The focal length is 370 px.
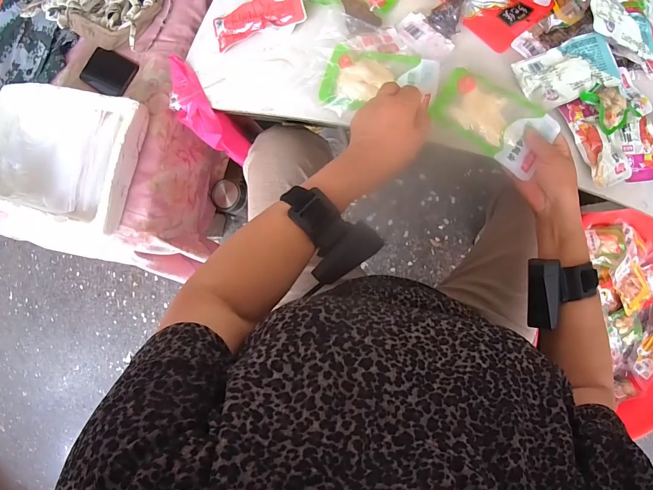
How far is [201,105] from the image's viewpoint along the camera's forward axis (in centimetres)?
46.2

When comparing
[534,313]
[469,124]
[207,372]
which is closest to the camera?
[207,372]

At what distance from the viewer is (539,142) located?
0.33 metres

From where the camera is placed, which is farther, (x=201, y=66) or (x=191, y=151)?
(x=191, y=151)

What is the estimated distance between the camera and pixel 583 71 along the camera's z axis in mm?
359

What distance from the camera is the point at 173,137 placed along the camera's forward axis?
0.57 meters

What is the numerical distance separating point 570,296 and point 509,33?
351 mm

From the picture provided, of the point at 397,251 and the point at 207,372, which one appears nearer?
the point at 207,372

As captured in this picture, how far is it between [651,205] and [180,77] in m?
0.70

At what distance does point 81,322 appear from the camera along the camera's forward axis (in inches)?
39.65

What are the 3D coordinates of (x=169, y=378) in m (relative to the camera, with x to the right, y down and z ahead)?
(-0.094, 0.075, 0.191)

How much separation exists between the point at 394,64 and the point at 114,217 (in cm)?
45.9

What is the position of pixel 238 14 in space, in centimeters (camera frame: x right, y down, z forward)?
(-13.6, -33.3, 44.6)

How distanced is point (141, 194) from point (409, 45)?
0.45 metres

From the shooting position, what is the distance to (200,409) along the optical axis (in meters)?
0.18

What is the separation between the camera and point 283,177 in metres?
0.46

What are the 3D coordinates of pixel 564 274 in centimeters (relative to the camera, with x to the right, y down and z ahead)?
(24.0, 2.7, 31.6)

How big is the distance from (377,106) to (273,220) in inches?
5.91

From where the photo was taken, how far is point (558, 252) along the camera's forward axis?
1.083 ft

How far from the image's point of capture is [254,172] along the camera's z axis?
47.9 centimetres

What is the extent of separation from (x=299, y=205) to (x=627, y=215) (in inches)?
37.79

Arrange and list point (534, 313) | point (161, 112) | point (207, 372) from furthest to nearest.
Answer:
1. point (161, 112)
2. point (534, 313)
3. point (207, 372)

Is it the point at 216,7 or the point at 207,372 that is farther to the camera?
the point at 216,7
